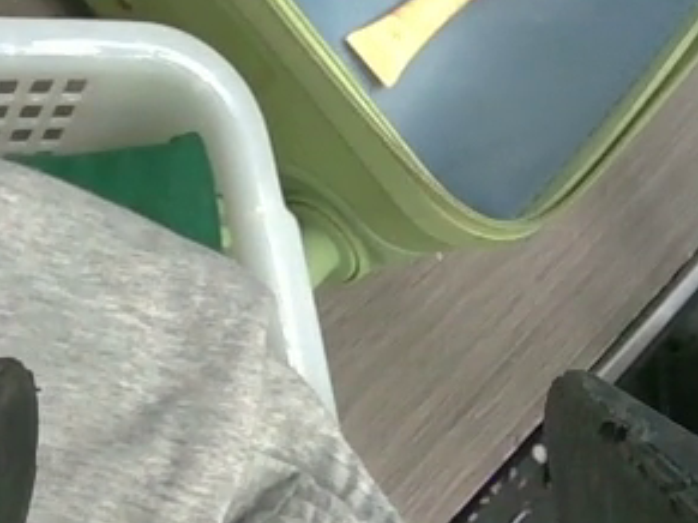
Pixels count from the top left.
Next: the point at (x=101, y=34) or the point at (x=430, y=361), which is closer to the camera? The point at (x=101, y=34)
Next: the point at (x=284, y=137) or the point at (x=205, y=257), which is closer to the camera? The point at (x=205, y=257)
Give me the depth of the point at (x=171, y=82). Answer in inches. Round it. 12 inches
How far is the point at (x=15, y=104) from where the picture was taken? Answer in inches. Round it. 12 inches
